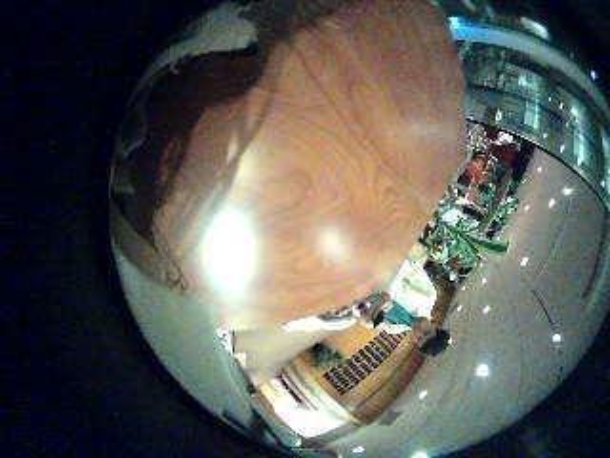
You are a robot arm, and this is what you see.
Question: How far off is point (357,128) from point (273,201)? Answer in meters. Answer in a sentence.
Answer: The real-world distance between point (273,201) and point (357,128) is approximately 0.096 meters.

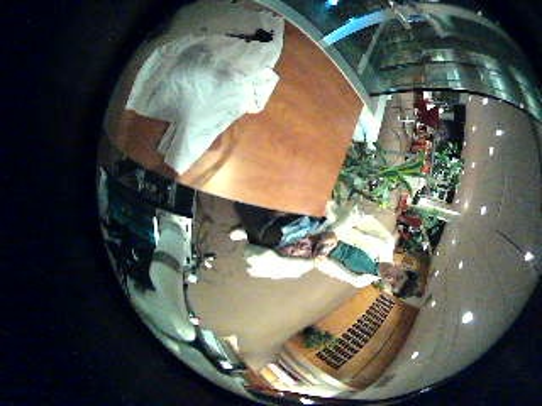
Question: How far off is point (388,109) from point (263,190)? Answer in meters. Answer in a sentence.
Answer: The real-world distance between point (263,190) and point (388,109) is approximately 3.202 meters.

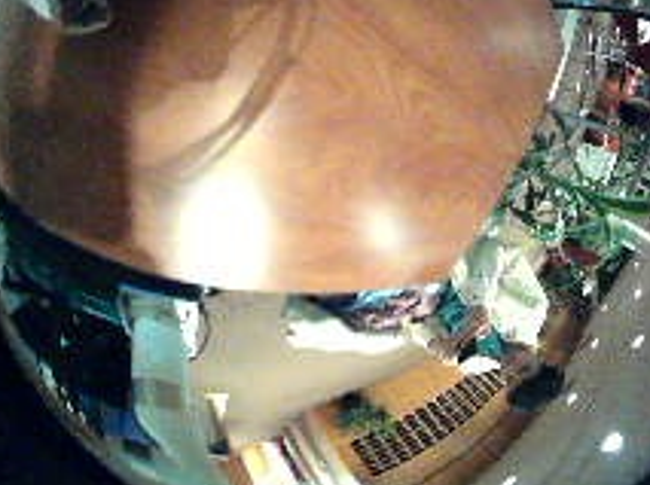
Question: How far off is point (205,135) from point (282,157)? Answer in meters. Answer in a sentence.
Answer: The real-world distance between point (282,157) and point (205,135) is approximately 0.068 meters.

